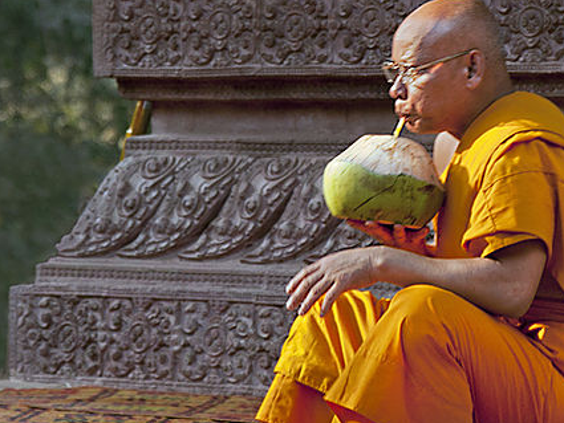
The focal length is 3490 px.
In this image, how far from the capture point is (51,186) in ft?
113

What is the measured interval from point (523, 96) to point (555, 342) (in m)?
0.70

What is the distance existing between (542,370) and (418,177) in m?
0.62

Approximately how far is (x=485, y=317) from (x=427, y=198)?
0.53 meters

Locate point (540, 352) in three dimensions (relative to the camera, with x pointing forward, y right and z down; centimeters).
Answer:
(891, 66, 36)

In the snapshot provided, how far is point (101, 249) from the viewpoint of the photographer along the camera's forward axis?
559 inches

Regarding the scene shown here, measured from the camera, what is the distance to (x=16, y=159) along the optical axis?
34347 mm

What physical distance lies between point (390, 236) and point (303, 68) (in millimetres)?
4655

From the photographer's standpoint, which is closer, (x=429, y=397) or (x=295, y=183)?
(x=429, y=397)

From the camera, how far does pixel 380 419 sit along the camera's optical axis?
8399 millimetres

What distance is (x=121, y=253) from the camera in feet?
46.5

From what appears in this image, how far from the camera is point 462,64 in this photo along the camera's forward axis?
363 inches

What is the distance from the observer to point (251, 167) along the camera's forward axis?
46.5ft

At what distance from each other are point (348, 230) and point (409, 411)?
5175 mm

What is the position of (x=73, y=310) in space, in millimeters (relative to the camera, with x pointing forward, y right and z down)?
(13958, -831, 397)

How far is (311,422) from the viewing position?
919cm

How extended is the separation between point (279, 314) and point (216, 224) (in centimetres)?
82

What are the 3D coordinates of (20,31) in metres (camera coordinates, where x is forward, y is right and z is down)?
(36.19, -2.70, -1.87)

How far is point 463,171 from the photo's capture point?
9036mm

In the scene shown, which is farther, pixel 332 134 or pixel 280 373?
pixel 332 134

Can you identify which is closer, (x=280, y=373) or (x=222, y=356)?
(x=280, y=373)
